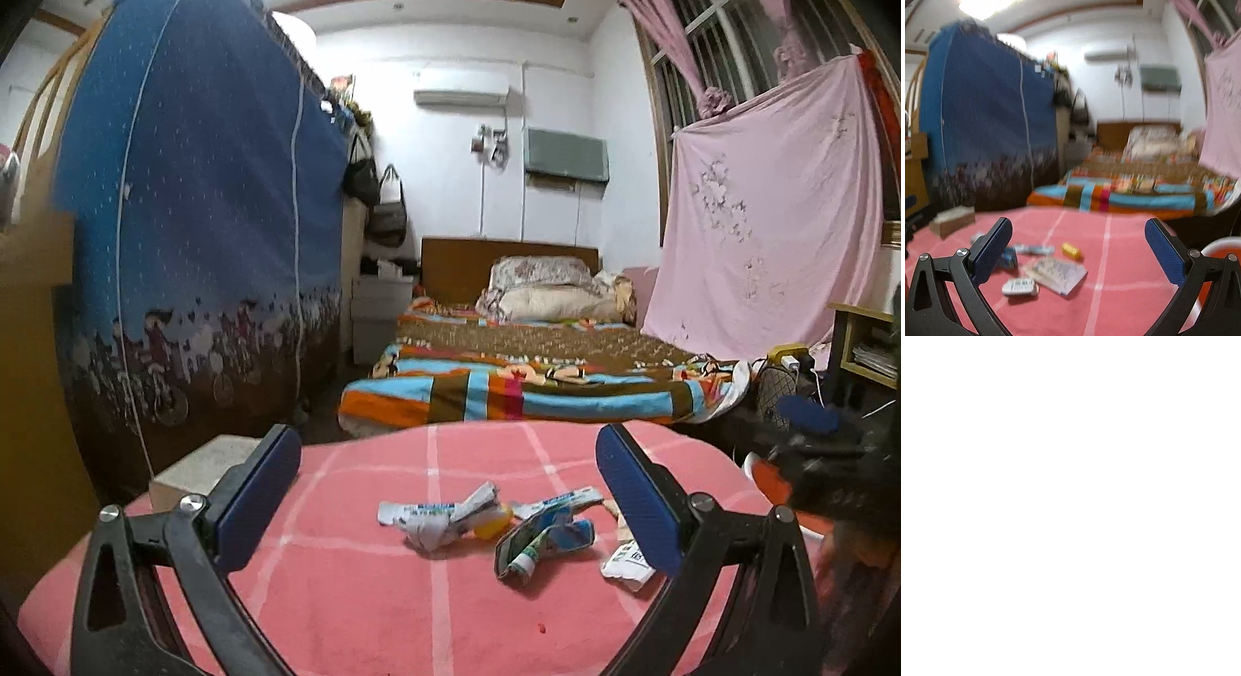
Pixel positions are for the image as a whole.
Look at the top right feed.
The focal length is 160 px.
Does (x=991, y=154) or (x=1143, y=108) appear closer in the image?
(x=991, y=154)

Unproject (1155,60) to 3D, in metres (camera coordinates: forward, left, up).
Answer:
(2.059, -1.444, 1.921)

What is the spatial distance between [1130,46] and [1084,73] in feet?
3.434

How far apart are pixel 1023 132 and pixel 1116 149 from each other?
5.371 feet

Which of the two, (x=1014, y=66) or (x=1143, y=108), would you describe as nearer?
(x=1014, y=66)

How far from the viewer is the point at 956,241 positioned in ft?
0.771

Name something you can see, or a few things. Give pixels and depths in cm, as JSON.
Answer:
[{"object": "creased printed paper", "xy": [1060, 274], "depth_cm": 16.4}, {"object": "small white sachet", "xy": [1021, 287], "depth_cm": 13.9}, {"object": "tan box", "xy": [951, 223], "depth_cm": 28.7}]

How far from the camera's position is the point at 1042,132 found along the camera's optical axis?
1.644m

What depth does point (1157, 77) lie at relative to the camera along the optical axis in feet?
6.749

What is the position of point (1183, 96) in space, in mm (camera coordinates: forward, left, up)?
(1930, -1780, 1175)

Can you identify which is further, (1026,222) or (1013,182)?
(1013,182)

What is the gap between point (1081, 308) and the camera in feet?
0.401

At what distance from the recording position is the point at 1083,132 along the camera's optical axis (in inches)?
106.16

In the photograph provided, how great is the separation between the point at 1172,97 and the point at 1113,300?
2915mm

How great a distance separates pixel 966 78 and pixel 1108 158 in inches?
67.19

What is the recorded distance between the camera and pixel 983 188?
0.895 m

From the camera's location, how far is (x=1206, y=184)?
0.723 metres

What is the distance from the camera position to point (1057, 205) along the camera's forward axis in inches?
27.32
